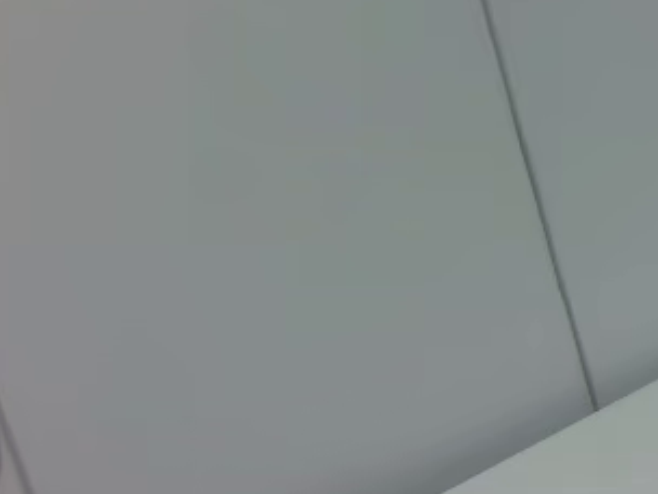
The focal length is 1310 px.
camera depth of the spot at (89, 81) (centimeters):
82.4
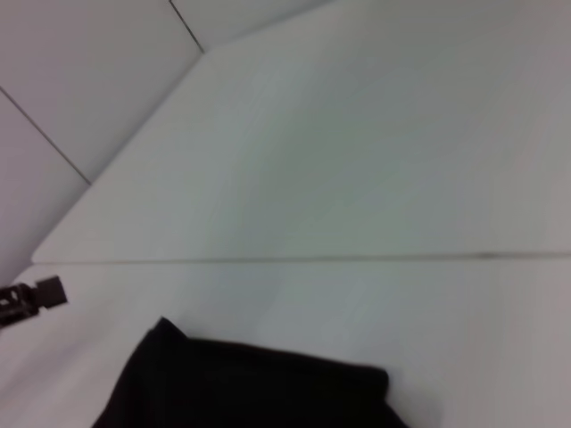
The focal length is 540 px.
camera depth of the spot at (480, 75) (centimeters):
57.2
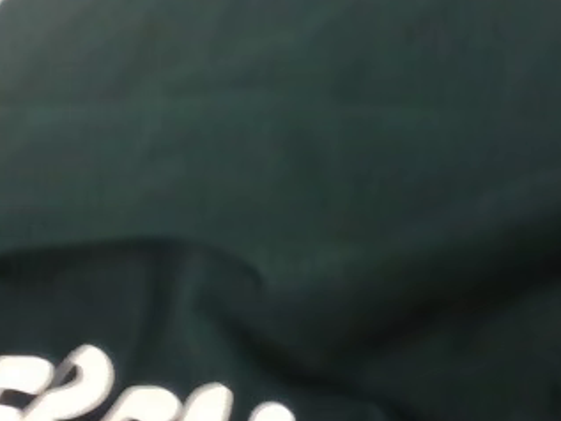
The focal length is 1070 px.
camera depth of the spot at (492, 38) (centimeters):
38.3
